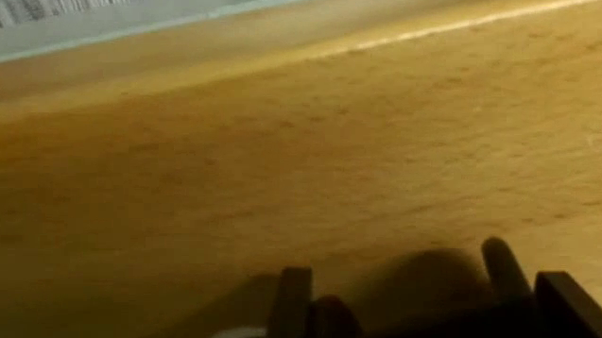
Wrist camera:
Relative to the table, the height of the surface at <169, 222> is 0 mm.
